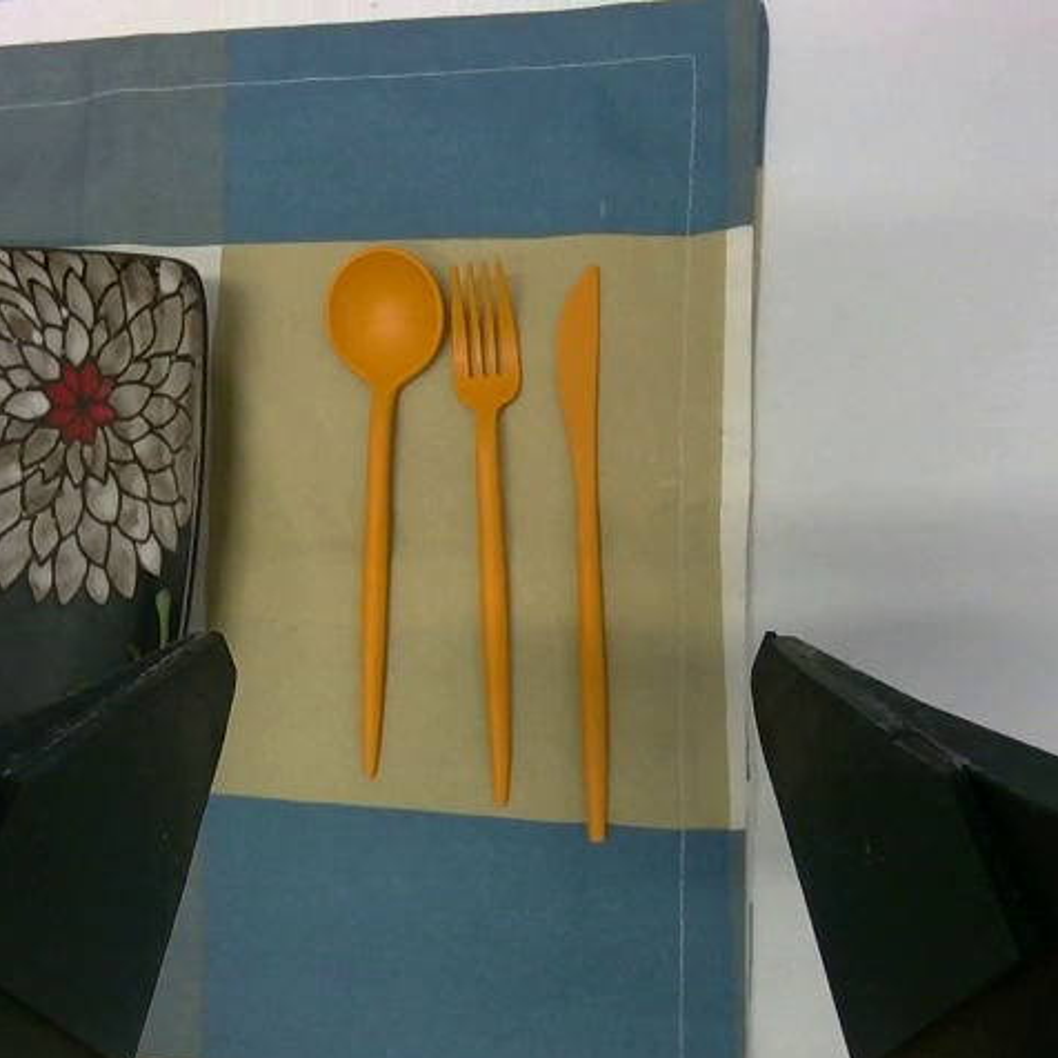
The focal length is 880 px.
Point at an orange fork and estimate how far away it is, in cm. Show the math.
Pixel: (490, 514)
Edge pixels: (483, 266), (502, 803)
Size in pixels = √((502 - 483)² + (803 - 266)²) = 537 px
Real size ≈ 18.0 cm
Depth = focal length · real size / size in pixels = 880 · 18.0 / 537 = 29.5 cm
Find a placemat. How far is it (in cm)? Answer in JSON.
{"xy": [450, 934], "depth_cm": 28.9}
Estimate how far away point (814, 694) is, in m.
0.117
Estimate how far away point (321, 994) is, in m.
0.295
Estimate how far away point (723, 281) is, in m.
0.287
